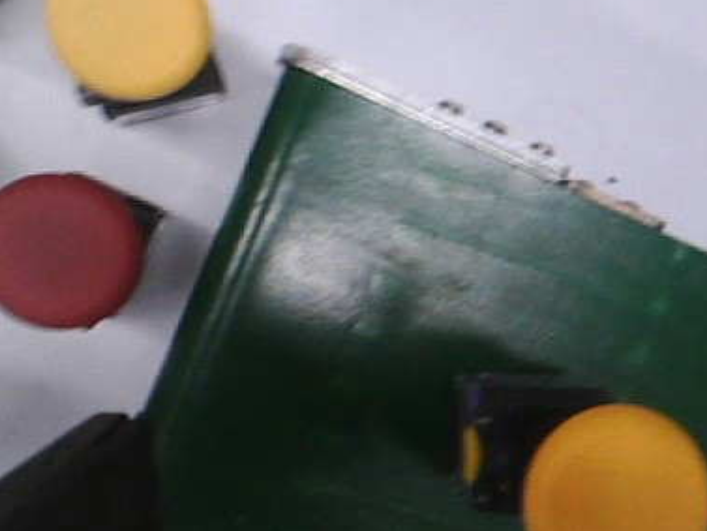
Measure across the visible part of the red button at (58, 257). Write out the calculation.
Real size ~ 3.6 cm
Endpoints: (58, 175), (58, 327)
Apparent size = 327 - 175 = 152 px
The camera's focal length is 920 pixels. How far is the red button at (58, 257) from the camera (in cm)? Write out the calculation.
Depth = focal length * real size / apparent size = 920 * 3.6 / 152 = 21.8 cm
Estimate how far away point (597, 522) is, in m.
0.162
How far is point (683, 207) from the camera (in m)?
0.333
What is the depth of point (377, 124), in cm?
23.9
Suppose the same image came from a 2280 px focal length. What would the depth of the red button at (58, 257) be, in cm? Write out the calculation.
Depth = focal length * real size / apparent size = 2280 * 3.6 / 152 = 54.0 cm
